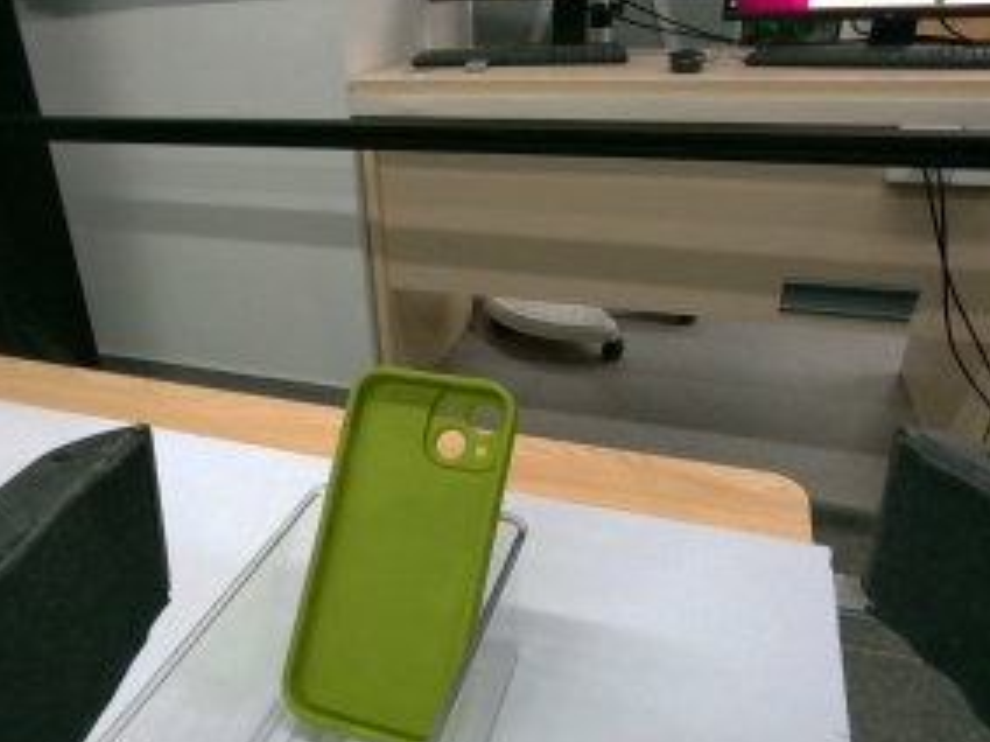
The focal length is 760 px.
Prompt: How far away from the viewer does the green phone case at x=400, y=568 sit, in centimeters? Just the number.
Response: 31.9

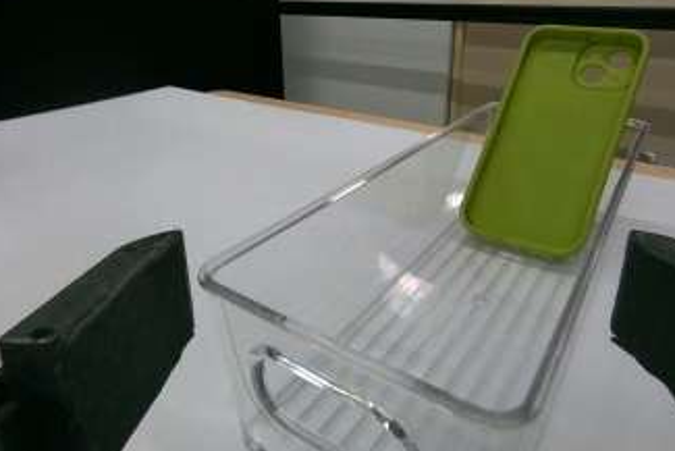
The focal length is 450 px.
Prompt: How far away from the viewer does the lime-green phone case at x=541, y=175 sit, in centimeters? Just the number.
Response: 27.7

